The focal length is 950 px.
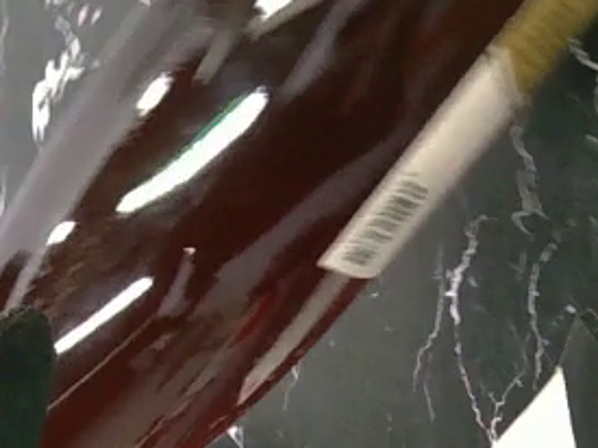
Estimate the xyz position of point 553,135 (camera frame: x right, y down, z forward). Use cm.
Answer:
(6.5, -2.3, 23.8)

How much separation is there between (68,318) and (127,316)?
0.037ft

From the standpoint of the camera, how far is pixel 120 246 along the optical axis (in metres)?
0.182

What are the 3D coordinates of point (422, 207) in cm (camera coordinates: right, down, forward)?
(2.6, -0.3, 19.2)

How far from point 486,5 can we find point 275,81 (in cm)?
4.2

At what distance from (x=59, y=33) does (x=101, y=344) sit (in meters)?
0.278

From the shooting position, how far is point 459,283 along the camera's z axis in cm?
27.1

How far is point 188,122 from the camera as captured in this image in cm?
17.7

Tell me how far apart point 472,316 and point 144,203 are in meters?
0.123

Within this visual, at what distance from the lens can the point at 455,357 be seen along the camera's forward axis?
0.277 m

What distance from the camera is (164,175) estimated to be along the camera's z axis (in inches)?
7.05

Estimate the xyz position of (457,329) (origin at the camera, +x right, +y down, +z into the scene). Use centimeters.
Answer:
(4.7, 3.1, 27.4)

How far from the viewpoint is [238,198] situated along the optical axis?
179 mm

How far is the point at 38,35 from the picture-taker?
0.450 meters

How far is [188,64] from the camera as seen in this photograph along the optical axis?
0.177 m

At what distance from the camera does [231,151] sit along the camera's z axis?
0.580 ft

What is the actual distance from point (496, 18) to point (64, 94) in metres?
0.301
